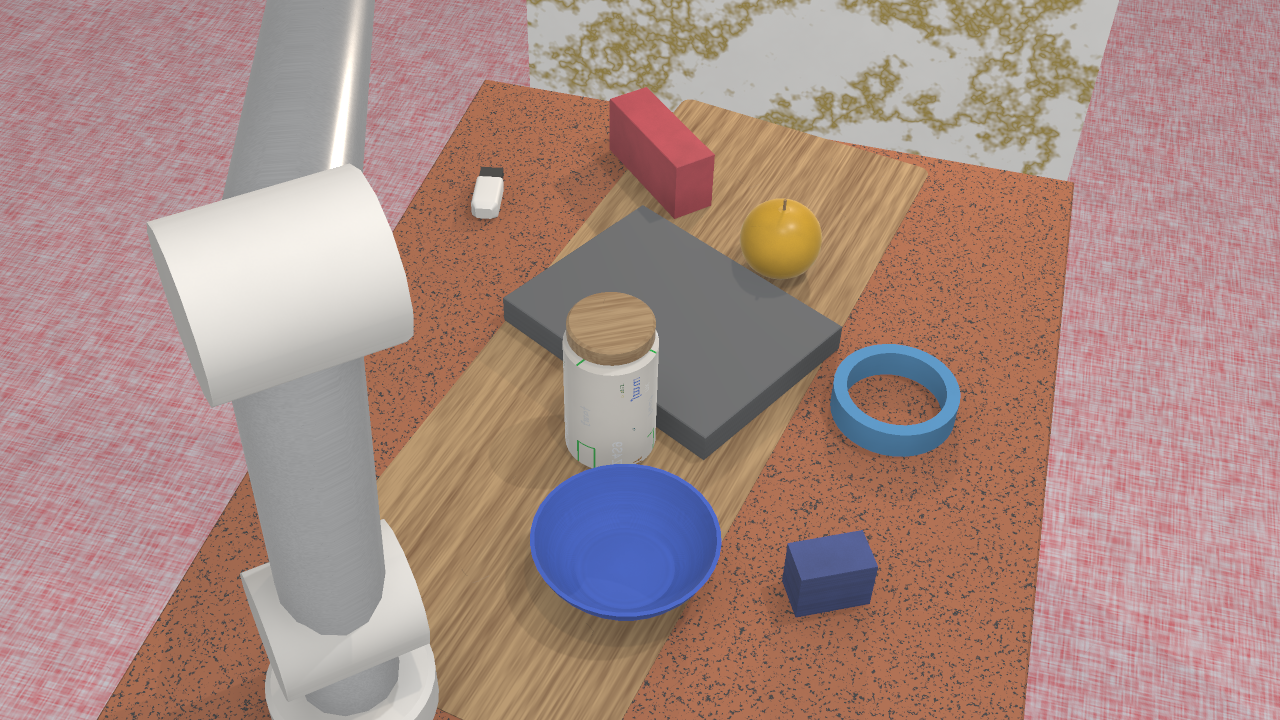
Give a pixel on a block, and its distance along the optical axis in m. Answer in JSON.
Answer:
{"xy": [661, 152], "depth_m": 1.247}

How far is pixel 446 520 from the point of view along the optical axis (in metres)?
1.033

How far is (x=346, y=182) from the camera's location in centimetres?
59.8

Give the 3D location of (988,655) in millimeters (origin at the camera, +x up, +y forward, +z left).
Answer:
(-197, 963, -232)

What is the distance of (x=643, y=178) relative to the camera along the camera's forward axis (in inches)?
51.11

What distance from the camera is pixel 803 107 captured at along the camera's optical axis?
1.537 metres

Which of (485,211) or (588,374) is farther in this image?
(485,211)

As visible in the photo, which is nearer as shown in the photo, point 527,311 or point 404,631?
point 404,631

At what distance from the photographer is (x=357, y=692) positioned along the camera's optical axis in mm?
867

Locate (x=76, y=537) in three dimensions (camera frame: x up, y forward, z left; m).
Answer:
(-0.232, 1.887, 0.736)

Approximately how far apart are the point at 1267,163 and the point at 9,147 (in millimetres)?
2161

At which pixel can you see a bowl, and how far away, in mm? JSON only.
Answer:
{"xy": [625, 541], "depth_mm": 1017}

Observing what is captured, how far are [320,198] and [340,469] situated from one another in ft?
0.501

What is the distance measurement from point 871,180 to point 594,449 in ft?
1.410

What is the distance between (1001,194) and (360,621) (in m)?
0.752

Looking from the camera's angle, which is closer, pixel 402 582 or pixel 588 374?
pixel 402 582

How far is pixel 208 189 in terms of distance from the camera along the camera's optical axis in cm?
239.5

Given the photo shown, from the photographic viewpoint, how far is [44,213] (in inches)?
92.29

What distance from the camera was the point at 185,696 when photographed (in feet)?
3.050
